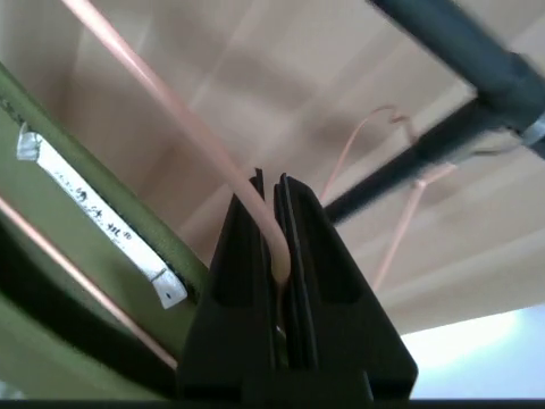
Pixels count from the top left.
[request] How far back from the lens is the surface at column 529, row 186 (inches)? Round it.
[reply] 27
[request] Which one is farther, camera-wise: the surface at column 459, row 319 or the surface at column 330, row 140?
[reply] surface at column 459, row 319
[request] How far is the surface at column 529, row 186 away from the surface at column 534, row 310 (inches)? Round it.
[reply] 15
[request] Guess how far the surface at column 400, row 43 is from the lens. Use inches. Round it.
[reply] 19
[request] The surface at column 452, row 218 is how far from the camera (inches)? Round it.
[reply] 30
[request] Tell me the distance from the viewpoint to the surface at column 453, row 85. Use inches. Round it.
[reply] 22
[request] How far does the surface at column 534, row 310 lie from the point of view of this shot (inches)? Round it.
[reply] 35
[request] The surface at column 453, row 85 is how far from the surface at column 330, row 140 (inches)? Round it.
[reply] 8
